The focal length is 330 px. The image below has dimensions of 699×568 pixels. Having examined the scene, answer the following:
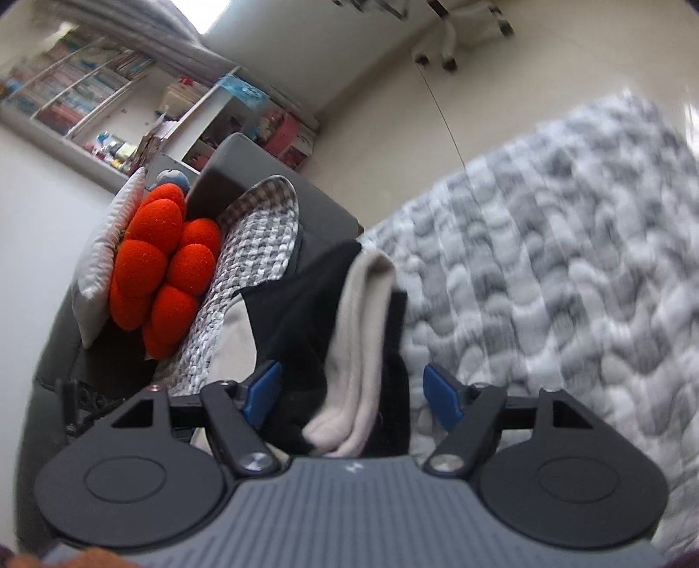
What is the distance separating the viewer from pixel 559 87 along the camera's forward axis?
0.693 meters

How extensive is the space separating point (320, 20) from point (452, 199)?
1.906 metres

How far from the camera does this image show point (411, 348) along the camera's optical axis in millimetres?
187

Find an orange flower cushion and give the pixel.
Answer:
[162, 267]

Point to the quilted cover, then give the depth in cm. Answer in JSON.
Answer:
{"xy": [546, 271], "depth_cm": 14.7}

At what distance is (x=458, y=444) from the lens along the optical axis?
0.063m

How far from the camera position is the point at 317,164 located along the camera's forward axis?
6.150 ft

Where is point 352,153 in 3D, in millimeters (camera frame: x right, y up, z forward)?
(5, 704, 1564)

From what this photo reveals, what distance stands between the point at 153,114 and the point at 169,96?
184mm

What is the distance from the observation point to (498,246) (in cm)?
17.8

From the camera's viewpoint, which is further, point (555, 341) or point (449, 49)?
point (449, 49)

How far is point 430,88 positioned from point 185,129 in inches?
44.16

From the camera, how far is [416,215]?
0.825 feet

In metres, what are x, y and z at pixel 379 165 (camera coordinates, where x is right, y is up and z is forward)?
(0.116, 0.520, 1.279)

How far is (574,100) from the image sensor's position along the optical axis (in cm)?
63.4

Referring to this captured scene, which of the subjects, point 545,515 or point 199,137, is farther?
point 199,137

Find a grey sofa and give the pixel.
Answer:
[249,166]

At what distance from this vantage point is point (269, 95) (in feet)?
5.174

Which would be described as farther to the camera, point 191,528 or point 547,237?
point 547,237

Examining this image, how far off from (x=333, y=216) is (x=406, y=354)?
712mm
